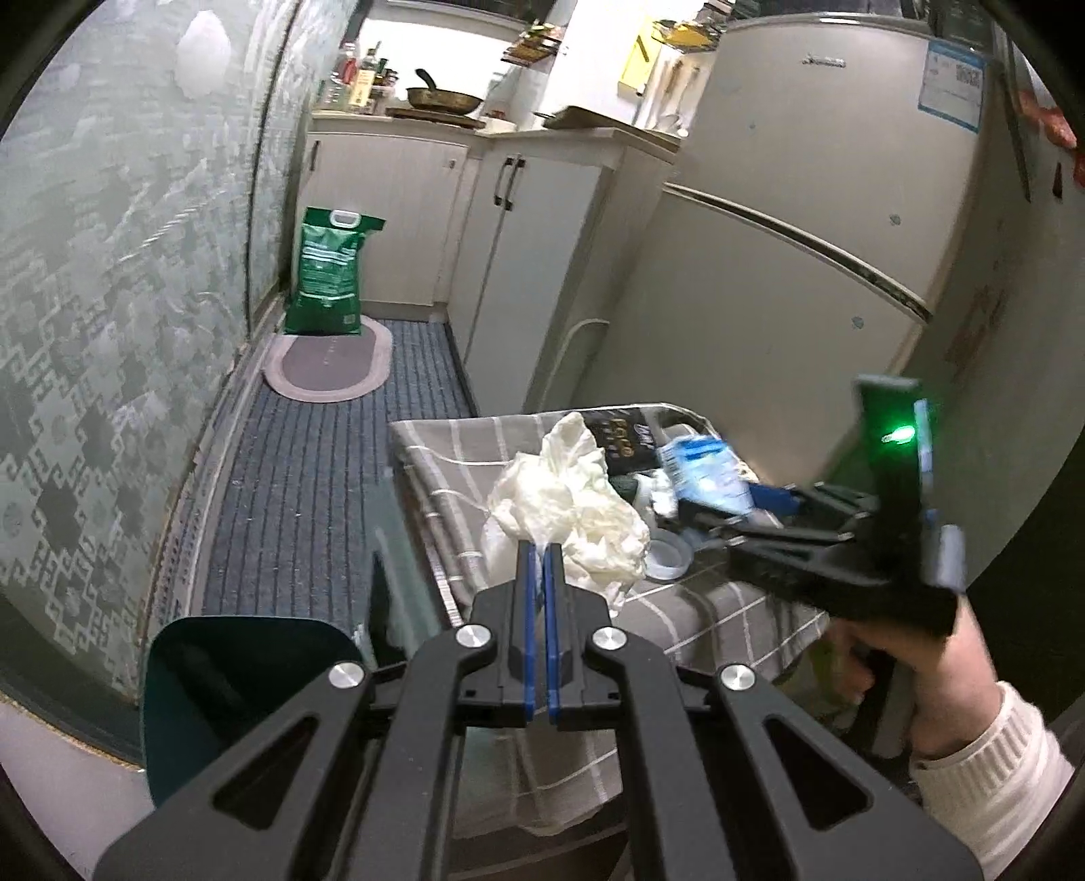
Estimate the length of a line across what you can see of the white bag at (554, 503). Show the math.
Real span ~ 5.6 cm
Endpoints: (493, 488), (647, 527)
Span in pixels = sqrt((647 - 493)**2 + (527 - 488)**2) = 159 px
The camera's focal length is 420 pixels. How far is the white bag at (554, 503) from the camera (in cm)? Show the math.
Depth = focal length * real span / span in pixels = 420 * 5.6 / 159 = 14.8 cm
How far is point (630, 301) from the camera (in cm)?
56.5
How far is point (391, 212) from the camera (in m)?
1.15
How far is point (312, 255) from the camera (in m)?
1.07
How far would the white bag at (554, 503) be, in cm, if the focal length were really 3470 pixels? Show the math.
Depth = focal length * real span / span in pixels = 3470 * 5.6 / 159 = 122.2 cm
